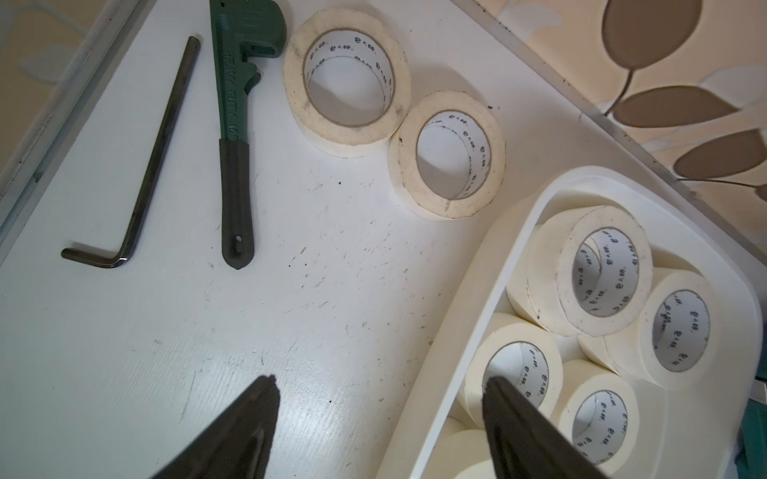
gripper line-up move for the green-handled wrench seen at column 249, row 28	Left: 114 millimeters, up: 134 millimeters
left-right and up-down from the gripper axis to the cream masking-tape roll seen at column 339, row 32	Left: 37 millimeters, up: 133 millimeters
the green-handled wrench seen at column 249, row 28 distance along gripper axis	218 millimeters
